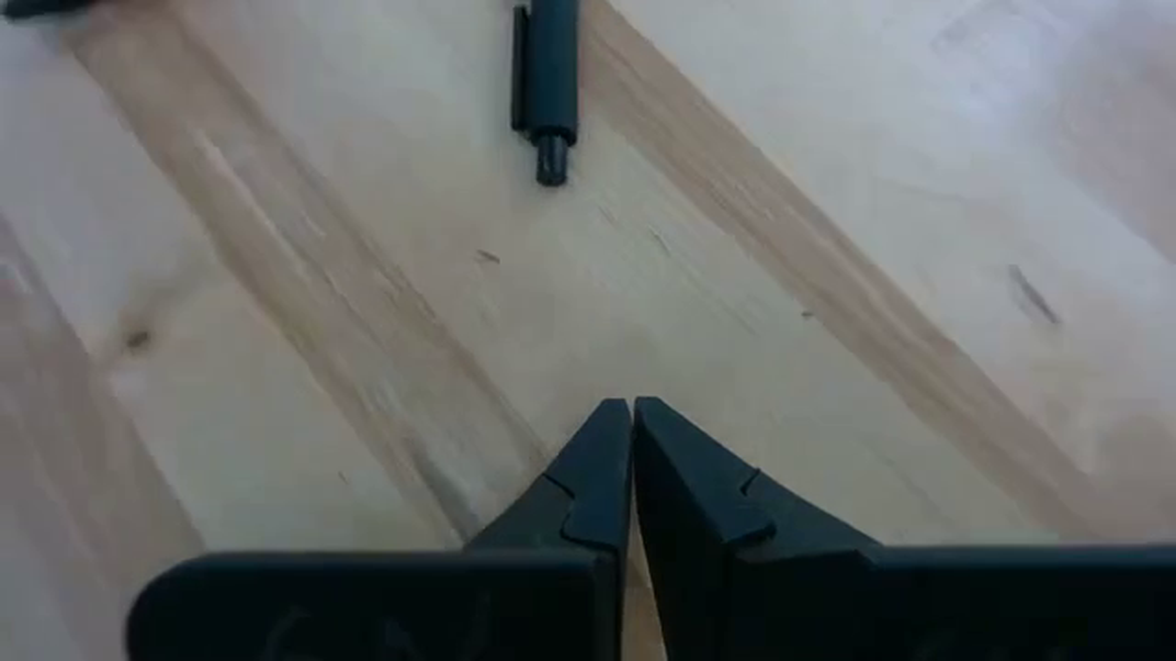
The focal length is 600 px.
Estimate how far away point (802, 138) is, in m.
0.125
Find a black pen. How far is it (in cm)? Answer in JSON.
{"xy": [544, 85], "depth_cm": 12.0}
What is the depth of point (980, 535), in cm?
10.5
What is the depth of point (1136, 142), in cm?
12.2
